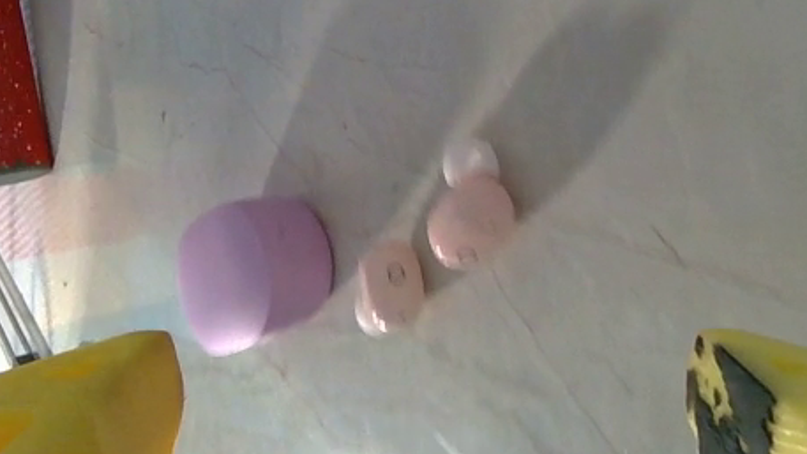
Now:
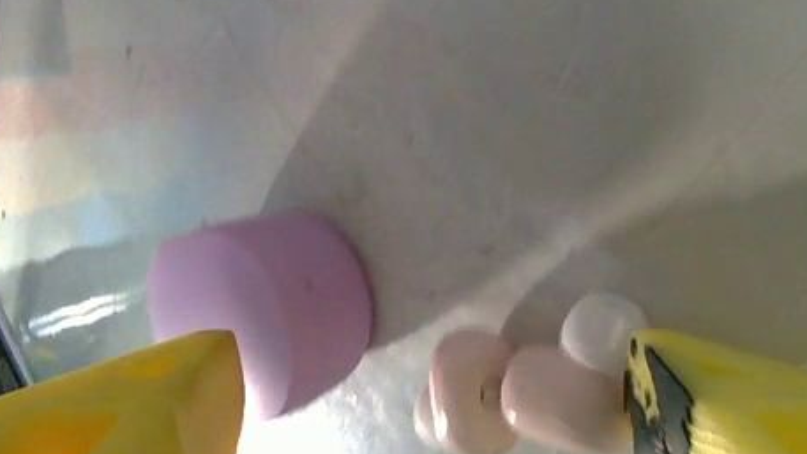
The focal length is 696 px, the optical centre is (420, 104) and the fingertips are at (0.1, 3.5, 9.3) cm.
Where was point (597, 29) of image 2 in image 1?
[436, 27]
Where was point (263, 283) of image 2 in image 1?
[250, 232]
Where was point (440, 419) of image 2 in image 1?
[372, 309]
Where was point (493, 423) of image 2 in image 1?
[401, 296]
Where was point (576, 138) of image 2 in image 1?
[433, 97]
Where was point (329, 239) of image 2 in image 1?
[298, 209]
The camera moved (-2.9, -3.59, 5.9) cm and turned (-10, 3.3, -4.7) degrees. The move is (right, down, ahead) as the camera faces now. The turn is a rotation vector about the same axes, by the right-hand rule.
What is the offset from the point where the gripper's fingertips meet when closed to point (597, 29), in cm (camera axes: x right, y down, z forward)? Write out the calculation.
Match in image 1: (436, 27)
Lens distortion: small
Without the rotation = (436, 27) rotated by (10, -3.3, 4.7) degrees = (407, -100)
Parallax in x = 407 - 597 = -190 px
Pixels from centre = 407 - 420 = -13 px
Depth = (focal length * move right - pixels from centre * move ahead) / parallax = (696 * (-2.9) - (-13) * 5.9) / (-190) = (-2018.4 - (-76.7)) / (-190) = -1941.7 / (-190) = 10.2 cm
Right of the camera = (x - centre x) * depth / focal length = (597 - 420) * 10.2 / 696 = 2.6 cm
Down from the camera = (y - centre y) * depth / focal length = (29 - 104) * 10.2 / 696 = -1.1 cm
From the fingertips = (right, down, depth) - fingertips = (2.6, -1.1, 10.2) - (0.1, 3.5, 9.3) = (2.5, -4.6, 0.9) cm
Between the fingers? no
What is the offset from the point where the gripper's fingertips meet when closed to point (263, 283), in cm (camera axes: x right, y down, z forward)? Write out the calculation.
Match in image 1: (250, 232)
Lens distortion: small
Without the rotation = (250, 232) rotated by (10, -3.3, 4.7) degrees = (205, 94)
Parallax in y = 94 - 283 = -189 px
Pixels from centre = 94 - 104 = -10 px
Depth = (focal length * move down - pixels from centre * move ahead) / parallax = (696 * (-3.59) - (-10) * 5.9) / (-189) = (-2498.64 - (-59)) / (-189) = -2439.64 / (-189) = 12.9 cm
Right of the camera = (x - centre x) * depth / focal length = (263 - 420) * 12.9 / 696 = -2.9 cm
Down from the camera = (y - centre y) * depth / focal length = (283 - 104) * 12.9 / 696 = 3.3 cm
From the fingertips = (right, down, depth) - fingertips = (-2.9, 3.3, 12.9) - (0.1, 3.5, 9.3) = (-3.0, -0.2, 3.6) cm
Between the fingers? no
